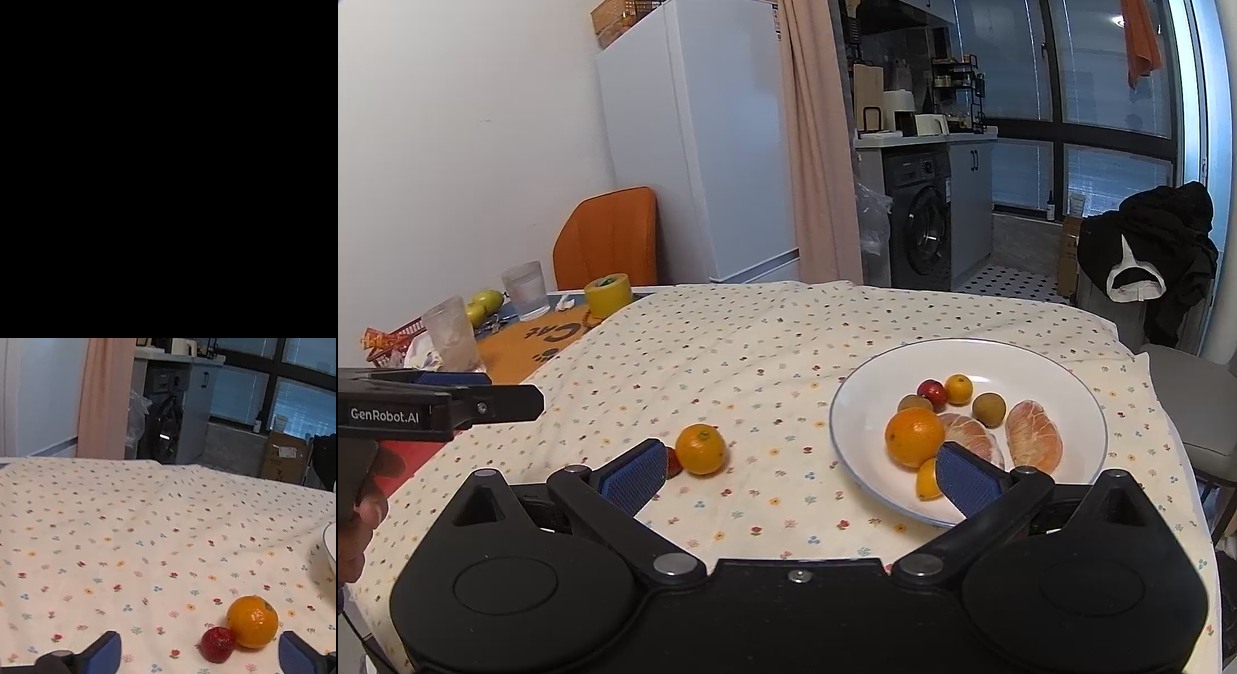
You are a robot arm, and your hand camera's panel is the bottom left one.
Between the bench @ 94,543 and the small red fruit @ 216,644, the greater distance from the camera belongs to the bench.
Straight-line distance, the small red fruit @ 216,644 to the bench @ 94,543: 17 cm.
